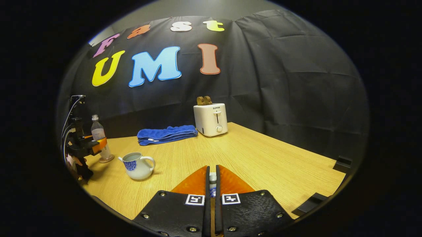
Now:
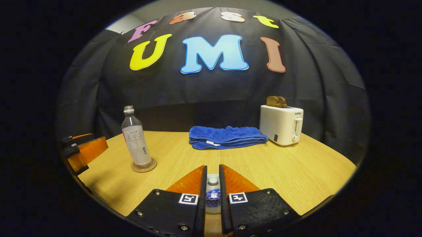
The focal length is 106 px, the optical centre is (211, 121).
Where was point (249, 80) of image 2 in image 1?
[184, 85]
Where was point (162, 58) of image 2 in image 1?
[115, 74]
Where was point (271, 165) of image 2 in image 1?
[190, 151]
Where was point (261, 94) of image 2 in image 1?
[195, 96]
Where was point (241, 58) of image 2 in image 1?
[176, 68]
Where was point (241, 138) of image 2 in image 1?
[174, 133]
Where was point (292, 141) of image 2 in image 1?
[217, 132]
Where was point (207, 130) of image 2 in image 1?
[152, 131]
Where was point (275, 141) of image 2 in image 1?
[203, 134]
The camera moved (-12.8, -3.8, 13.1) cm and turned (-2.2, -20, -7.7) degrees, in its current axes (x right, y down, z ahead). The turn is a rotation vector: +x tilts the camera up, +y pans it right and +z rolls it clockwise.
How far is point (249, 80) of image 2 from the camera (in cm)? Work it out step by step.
In image 1: (184, 85)
Lens distortion: too large to triangulate
Depth by eye ≈ 51.3 cm
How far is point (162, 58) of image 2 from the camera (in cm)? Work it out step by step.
In image 1: (115, 74)
Lens distortion: too large to triangulate
Depth by eye ≈ 48.7 cm
